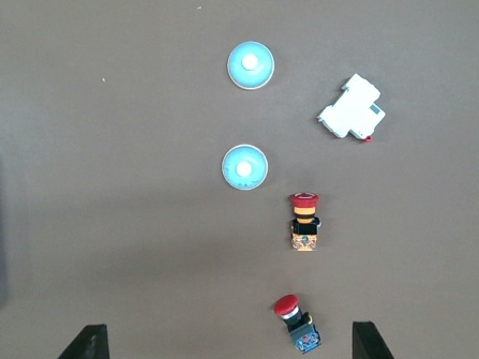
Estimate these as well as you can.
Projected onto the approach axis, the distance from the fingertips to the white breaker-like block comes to 39.6 centimeters.
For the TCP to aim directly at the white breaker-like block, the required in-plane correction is 14.5 centimeters right and 10.1 centimeters up.
